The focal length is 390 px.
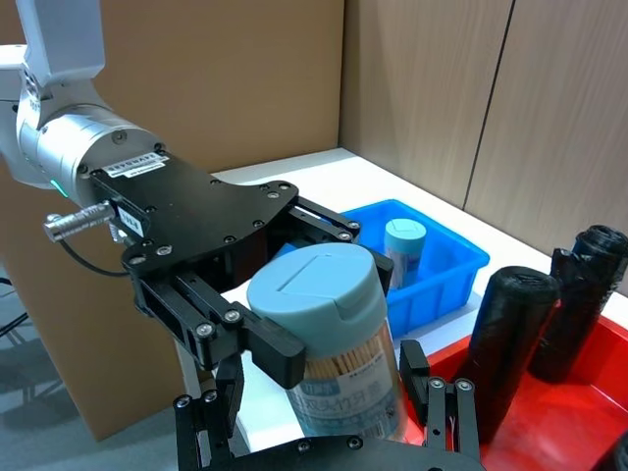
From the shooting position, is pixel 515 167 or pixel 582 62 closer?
pixel 582 62

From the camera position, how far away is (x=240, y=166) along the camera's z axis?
2.776ft

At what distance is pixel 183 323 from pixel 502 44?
61.6 cm

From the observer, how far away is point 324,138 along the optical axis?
927mm

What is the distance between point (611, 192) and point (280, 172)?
22.50 inches

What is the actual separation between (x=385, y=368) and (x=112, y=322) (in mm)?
834

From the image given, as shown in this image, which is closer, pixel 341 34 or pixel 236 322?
pixel 236 322

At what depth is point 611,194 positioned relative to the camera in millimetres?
486

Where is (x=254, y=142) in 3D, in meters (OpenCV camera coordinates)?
(-0.124, -0.202, 0.835)

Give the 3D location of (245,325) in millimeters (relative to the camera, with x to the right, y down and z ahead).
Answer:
(-21, 29, 125)

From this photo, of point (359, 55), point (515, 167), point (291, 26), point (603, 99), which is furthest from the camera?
point (359, 55)

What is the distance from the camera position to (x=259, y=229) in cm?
16.1

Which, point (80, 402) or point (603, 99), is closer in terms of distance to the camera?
point (603, 99)

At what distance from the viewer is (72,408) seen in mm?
1072

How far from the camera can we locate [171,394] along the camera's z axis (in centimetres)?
104.3

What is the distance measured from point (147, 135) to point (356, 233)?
0.410 ft

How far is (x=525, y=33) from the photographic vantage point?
1.719 feet

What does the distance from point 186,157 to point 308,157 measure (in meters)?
0.274

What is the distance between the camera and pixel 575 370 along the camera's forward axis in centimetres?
38.8

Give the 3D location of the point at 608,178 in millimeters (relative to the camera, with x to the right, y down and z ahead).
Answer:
(375, -73, 484)

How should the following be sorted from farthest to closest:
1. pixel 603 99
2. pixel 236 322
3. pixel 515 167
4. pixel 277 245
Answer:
pixel 515 167, pixel 603 99, pixel 277 245, pixel 236 322

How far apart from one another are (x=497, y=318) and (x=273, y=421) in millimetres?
215

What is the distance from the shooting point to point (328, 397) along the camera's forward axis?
0.135m
